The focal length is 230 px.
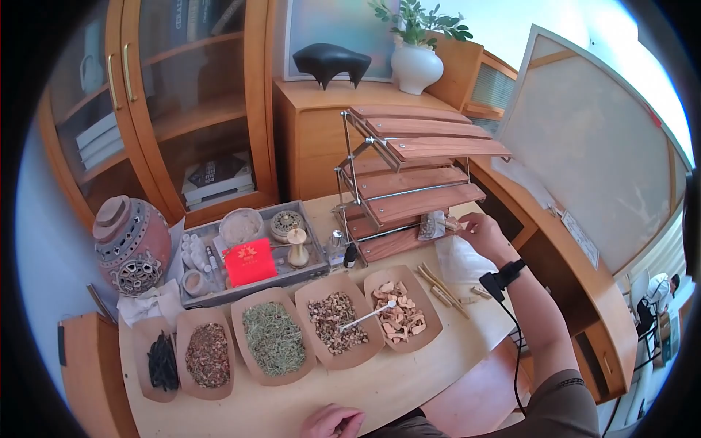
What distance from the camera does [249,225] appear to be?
0.439m

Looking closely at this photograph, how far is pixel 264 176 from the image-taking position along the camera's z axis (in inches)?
26.00

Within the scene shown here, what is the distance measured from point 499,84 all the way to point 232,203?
1.351 m

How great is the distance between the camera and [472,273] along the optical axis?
0.482 metres

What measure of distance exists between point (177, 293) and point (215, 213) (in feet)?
1.298

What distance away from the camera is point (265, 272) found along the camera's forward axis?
398 millimetres

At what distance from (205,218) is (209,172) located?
16.7 cm

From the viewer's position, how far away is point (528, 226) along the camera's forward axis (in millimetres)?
655

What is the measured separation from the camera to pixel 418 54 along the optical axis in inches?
25.13

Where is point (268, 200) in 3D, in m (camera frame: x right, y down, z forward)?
(-0.310, -0.085, 0.724)

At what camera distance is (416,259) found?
500mm

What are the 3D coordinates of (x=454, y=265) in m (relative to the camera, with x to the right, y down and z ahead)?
(0.226, 0.093, 0.492)

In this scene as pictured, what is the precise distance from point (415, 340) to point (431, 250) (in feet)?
0.729

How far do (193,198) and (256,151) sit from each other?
0.299m

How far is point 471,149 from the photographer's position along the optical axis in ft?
1.053

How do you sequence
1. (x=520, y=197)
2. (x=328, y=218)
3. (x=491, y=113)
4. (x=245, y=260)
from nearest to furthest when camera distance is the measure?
(x=245, y=260) < (x=328, y=218) < (x=520, y=197) < (x=491, y=113)

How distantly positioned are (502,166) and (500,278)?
641mm

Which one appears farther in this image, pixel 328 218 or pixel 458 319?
pixel 328 218

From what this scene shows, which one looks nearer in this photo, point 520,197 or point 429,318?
point 429,318

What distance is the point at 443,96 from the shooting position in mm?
820

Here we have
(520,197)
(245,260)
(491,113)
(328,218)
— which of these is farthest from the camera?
(491,113)

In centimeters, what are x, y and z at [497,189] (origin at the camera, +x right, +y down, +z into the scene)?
(53.6, -13.8, 74.0)

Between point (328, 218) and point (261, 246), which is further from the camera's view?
point (328, 218)
